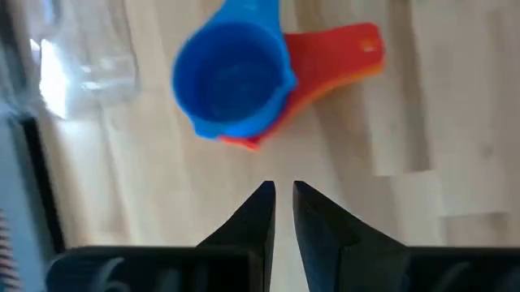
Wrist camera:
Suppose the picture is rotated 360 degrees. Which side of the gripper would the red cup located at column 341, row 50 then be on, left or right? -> right
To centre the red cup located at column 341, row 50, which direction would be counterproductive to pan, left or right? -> left
